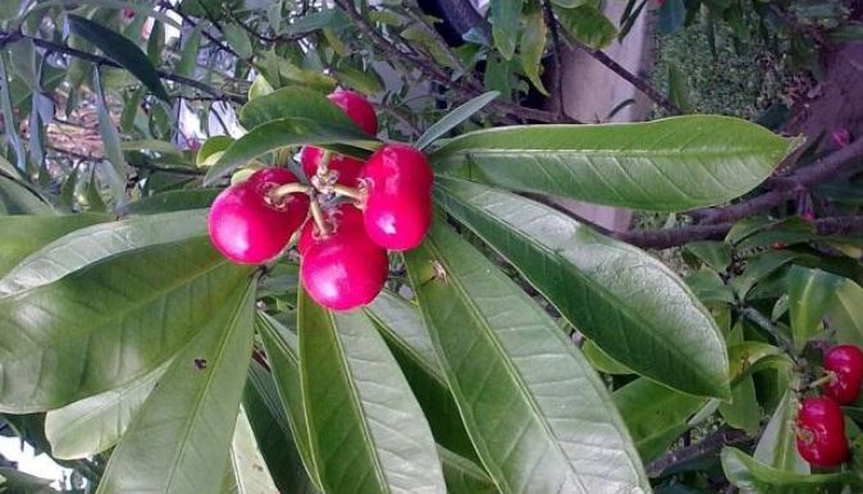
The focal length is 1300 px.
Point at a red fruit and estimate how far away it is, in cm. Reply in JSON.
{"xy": [397, 197], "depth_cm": 27.5}
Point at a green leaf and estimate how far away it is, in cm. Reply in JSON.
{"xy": [622, 161], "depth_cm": 28.3}
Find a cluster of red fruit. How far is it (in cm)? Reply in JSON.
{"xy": [332, 214], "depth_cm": 29.0}
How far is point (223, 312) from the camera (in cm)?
30.4
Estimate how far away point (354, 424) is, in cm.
30.3
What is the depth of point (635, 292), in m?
0.28
